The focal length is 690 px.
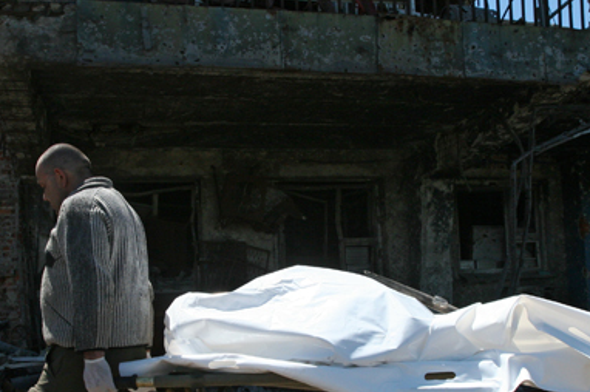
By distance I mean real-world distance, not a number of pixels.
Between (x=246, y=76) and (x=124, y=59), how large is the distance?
4.01 feet

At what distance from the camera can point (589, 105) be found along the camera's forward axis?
28.5ft

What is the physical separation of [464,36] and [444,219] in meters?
3.36

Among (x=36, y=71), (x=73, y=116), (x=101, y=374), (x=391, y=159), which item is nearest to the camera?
(x=101, y=374)

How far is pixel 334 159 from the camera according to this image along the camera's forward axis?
10.2 m

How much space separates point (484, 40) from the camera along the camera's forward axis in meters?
7.42

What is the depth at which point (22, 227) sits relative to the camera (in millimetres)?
9200

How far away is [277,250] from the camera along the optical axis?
10.1m

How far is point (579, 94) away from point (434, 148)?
7.10ft

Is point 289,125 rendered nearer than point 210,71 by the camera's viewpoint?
No

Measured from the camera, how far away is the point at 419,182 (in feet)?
32.9

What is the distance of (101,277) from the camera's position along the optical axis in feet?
9.28

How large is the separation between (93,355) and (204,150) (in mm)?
7317

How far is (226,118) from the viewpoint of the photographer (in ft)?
28.1

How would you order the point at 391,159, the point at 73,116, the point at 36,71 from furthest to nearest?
1. the point at 391,159
2. the point at 73,116
3. the point at 36,71

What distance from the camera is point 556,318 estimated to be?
280 cm

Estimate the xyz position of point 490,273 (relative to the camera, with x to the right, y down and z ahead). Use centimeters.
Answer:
(312, 125, 1083)

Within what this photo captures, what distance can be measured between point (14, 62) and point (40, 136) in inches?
67.9

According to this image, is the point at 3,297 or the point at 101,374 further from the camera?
the point at 3,297

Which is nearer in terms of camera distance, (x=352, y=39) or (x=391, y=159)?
(x=352, y=39)

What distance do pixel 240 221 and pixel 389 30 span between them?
3.83 metres

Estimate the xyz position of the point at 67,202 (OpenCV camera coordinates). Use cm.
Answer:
(-96, 3, 292)

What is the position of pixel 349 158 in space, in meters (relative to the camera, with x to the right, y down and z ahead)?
(0.82, -0.56, 10.32)
